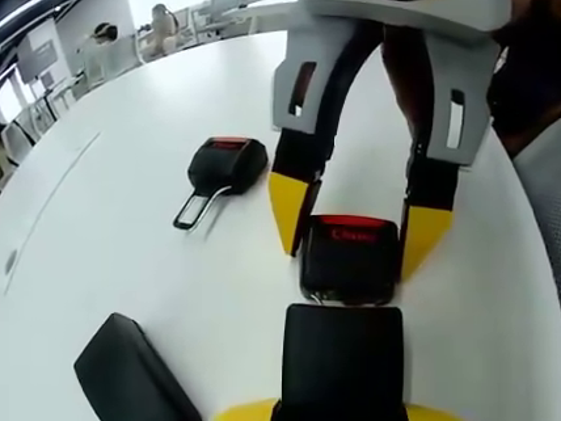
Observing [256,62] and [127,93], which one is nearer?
[256,62]

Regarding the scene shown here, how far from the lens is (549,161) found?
16.0cm

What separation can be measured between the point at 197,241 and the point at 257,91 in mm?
224

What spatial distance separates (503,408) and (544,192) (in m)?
0.190

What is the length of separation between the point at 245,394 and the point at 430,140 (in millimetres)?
156

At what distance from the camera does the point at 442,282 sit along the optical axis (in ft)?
0.464

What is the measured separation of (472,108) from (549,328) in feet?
0.492

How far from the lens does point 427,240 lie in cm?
12.8

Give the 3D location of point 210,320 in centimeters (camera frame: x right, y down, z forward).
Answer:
(-4.3, 6.2, 15.2)

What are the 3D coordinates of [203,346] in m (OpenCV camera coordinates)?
(-0.047, 0.075, 0.142)

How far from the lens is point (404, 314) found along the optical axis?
0.134 meters

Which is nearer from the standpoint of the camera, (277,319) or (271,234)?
(277,319)

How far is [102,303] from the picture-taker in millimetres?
172

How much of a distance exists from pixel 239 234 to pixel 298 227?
0.049m

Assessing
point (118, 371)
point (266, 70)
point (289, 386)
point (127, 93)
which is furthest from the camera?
point (127, 93)

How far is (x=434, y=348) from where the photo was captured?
0.388 feet

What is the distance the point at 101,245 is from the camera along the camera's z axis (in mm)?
209

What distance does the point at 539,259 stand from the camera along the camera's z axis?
136 mm

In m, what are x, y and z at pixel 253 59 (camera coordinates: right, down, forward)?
(-0.057, -0.263, 0.432)

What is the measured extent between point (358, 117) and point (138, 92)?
0.437 m

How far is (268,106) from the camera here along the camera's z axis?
29.6cm

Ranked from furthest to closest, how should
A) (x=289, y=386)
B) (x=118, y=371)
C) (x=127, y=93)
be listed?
(x=127, y=93)
(x=118, y=371)
(x=289, y=386)
